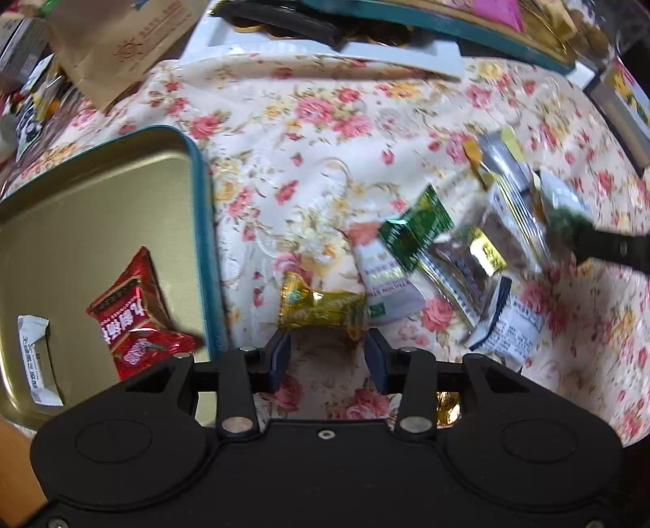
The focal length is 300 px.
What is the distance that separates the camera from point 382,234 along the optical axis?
0.548 ft

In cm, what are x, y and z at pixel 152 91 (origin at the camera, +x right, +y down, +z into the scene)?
(-13.6, -13.5, 17.8)

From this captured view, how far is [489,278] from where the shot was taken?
159mm

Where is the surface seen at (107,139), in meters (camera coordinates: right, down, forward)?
(-0.171, -0.097, 0.174)

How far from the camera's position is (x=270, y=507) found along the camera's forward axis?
0.039 metres

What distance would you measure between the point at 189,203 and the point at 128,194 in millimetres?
56

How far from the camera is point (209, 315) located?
151 mm

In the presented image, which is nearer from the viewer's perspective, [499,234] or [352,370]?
[499,234]

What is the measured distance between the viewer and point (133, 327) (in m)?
0.146

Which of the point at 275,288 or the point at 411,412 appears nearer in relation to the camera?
the point at 411,412

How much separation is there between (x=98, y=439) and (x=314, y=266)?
0.487ft

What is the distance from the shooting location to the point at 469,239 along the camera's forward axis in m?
0.158

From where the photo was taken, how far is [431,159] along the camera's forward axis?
18.2 cm

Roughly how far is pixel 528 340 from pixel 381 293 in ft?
0.334

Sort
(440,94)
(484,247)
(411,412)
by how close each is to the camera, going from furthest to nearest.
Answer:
(440,94), (484,247), (411,412)

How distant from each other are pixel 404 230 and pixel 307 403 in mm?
116

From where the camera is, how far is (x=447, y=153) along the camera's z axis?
7.15 inches

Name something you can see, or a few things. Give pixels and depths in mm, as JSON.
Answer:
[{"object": "teal tin", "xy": [205, 211], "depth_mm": 168}]
